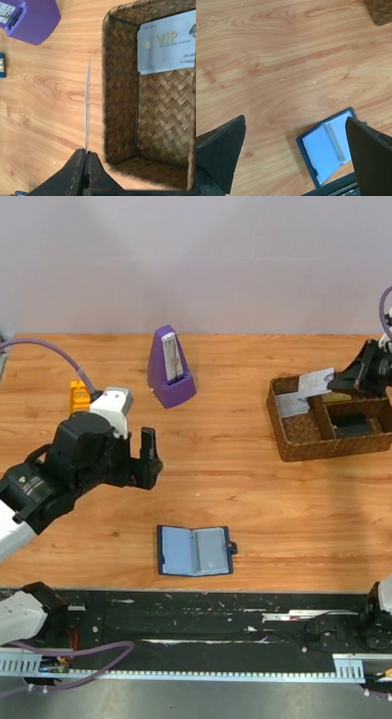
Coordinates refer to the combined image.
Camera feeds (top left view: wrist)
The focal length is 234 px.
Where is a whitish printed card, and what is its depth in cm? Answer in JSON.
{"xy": [167, 42], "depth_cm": 28.5}
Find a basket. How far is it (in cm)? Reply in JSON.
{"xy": [119, 96], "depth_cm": 30.4}
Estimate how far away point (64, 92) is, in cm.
44.3
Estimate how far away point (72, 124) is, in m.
0.439
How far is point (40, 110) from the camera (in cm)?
50.3
